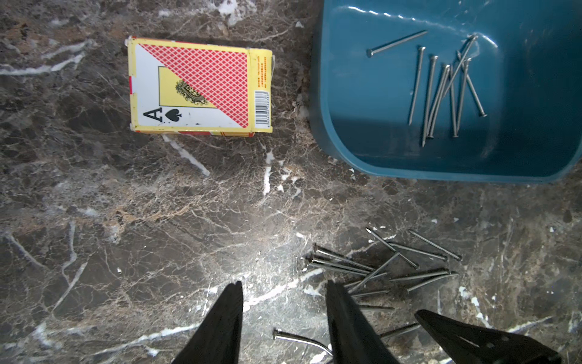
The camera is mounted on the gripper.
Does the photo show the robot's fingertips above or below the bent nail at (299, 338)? The robot's fingertips appear above the bent nail at (299, 338) in the photo.
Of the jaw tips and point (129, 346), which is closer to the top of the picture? The jaw tips are closer to the top edge than point (129, 346).
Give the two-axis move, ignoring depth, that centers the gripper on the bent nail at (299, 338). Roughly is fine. Right: 1 centimeter, down: 14 centimeters.
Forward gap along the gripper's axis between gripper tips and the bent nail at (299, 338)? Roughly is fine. 5 centimeters.
